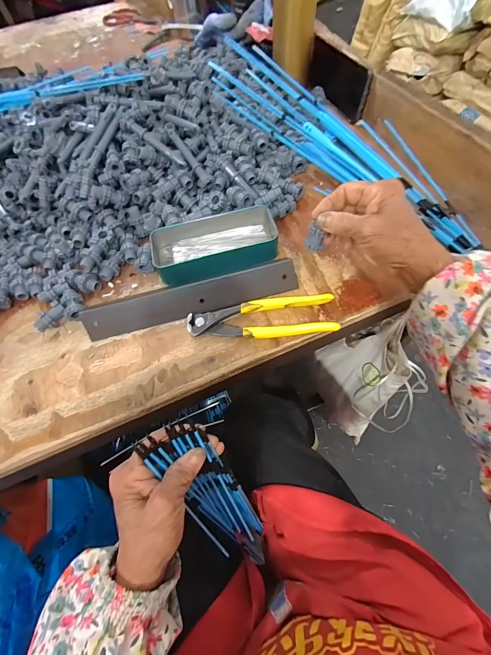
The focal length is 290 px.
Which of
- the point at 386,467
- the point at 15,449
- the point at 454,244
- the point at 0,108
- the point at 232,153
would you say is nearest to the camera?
the point at 15,449

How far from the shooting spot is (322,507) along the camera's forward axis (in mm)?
353

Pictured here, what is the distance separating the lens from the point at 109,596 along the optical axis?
0.217m

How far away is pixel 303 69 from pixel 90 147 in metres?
0.391

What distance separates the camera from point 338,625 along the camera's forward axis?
299mm

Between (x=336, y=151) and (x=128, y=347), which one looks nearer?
(x=128, y=347)

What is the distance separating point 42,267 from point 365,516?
0.512 meters

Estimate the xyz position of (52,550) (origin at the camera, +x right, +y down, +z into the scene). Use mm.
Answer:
(-323, 372, 492)

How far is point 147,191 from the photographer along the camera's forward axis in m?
0.391

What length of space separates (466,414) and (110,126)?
53.9cm

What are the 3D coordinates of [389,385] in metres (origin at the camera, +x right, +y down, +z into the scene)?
(0.273, 0.110, 0.551)

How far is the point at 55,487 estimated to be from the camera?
1.972 ft

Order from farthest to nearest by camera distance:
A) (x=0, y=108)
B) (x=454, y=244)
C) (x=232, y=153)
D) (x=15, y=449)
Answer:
(x=0, y=108) → (x=232, y=153) → (x=454, y=244) → (x=15, y=449)

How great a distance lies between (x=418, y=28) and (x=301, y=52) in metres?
1.772

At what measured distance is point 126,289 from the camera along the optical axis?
1.218 feet

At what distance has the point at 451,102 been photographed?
1632mm

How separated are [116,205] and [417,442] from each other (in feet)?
3.509

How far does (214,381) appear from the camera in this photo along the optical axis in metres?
0.313

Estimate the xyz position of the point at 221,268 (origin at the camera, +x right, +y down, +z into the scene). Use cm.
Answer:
(-3.1, -7.7, 37.6)

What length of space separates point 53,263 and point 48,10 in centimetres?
195.6

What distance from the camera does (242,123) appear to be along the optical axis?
44.1 cm

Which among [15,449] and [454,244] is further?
[454,244]
